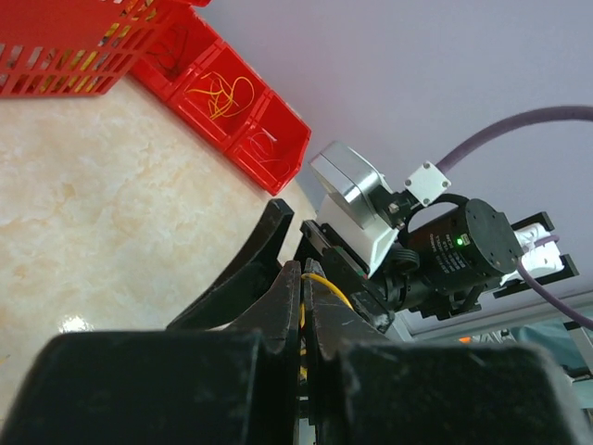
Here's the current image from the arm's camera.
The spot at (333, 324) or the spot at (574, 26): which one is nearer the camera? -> The spot at (333, 324) is the nearer one.
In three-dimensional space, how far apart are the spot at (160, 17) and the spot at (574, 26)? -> About 582 millimetres.
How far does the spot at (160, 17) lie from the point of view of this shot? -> Maybe 407 millimetres.
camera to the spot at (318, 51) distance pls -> Looks like 723 millimetres.
